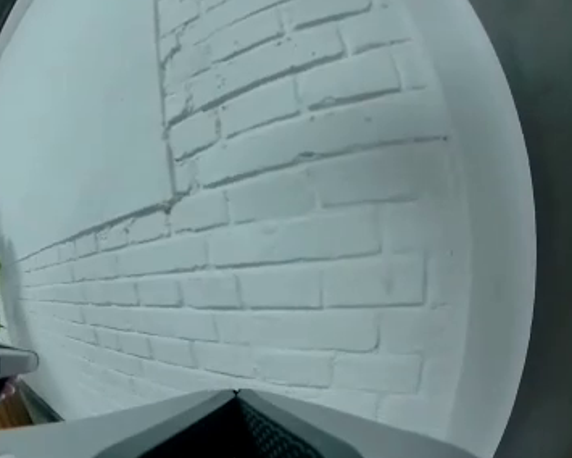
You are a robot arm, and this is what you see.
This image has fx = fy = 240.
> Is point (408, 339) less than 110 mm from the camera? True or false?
false
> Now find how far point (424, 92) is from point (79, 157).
669 mm
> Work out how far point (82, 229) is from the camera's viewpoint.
464 mm
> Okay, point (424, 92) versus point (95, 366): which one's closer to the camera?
point (424, 92)
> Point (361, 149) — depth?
287 mm
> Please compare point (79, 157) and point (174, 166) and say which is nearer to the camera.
point (174, 166)
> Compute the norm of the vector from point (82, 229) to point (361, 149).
602 mm
